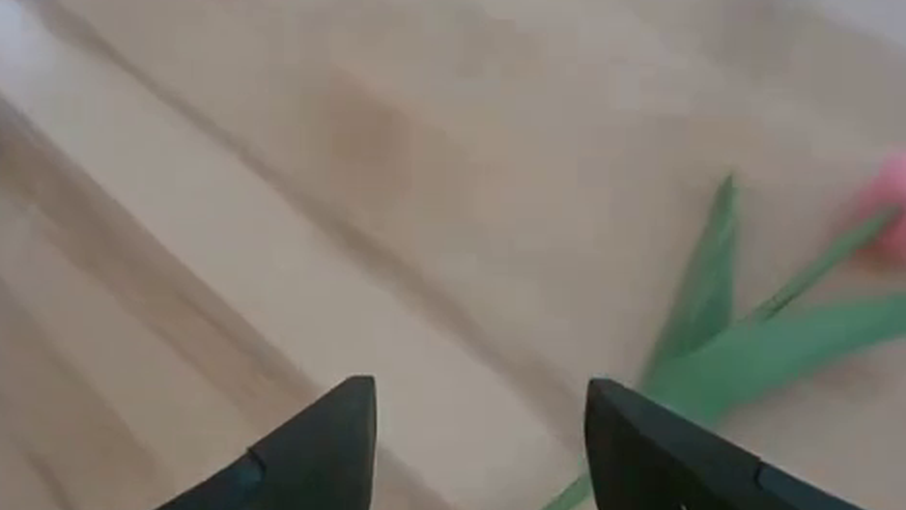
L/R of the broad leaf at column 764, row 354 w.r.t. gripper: right
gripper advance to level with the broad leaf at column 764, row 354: 5 centimetres
